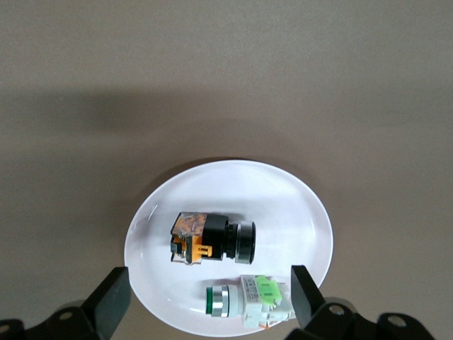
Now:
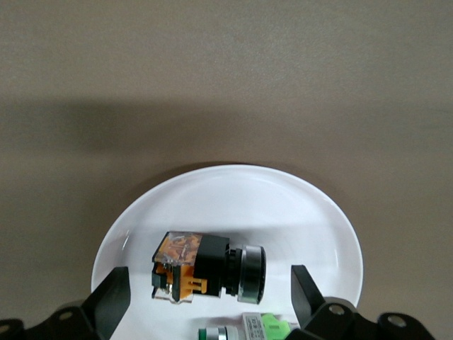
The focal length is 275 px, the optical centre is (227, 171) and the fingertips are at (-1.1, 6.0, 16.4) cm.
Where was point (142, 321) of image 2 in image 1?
[162, 282]
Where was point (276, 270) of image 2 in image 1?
[265, 237]
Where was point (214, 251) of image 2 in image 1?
[216, 225]
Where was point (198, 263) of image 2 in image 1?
[205, 234]
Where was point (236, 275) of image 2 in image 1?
[233, 243]
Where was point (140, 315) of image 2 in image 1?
[161, 277]
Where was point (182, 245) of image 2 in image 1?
[192, 222]
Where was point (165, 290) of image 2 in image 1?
[180, 255]
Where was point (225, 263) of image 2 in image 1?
[225, 234]
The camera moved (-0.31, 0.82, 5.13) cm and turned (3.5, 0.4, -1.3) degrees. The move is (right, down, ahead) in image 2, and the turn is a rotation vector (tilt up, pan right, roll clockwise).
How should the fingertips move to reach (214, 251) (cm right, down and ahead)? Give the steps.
In image 1: (216, 225)
Lens distortion: small
Corrected for the turn = (216, 225) rotated by (-3.5, -0.4, 1.3) degrees = (212, 242)
Shift in y = 242 - 251 = -9 px, too small to triangulate
Depth by eye ≈ 16.4 cm
Right of the camera = (x - centre x) * depth / focal length = (214 - 227) * 16.4 / 275 = -0.8 cm
Down from the camera = (y - centre y) * depth / focal length = (251 - 171) * 16.4 / 275 = 4.8 cm
Offset = (right, down, depth) - fingertips = (-0.8, 4.8, 16.4) - (-1.1, 6.0, 16.4) = (0.3, -1.2, 0.0) cm
Between the fingers? maybe
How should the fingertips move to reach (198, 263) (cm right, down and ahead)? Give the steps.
In image 1: (205, 234)
Lens distortion: small
Corrected for the turn = (205, 234) rotated by (-3.5, -0.4, 1.3) degrees = (201, 251)
Shift in y = 251 - 263 = -12 px
Pixels from centre = 251 - 171 = 80 px
Depth = (focal length * move down - pixels from centre * move ahead) / shift = (275 * 0.82 - 80 * 5.13) / (-12) = (225.5 - 410.4) / (-12) = -184.9 / (-12) = 15.4 cm
Right of the camera = (x - centre x) * depth / focal length = (198 - 227) * 15.4 / 275 = -1.6 cm
Down from the camera = (y - centre y) * depth / focal length = (263 - 171) * 15.4 / 275 = 5.2 cm
Offset = (right, down, depth) - fingertips = (-1.6, 5.2, 15.4) - (-1.1, 6.0, 16.4) = (-0.5, -0.8, -1.0) cm
Between the fingers? yes
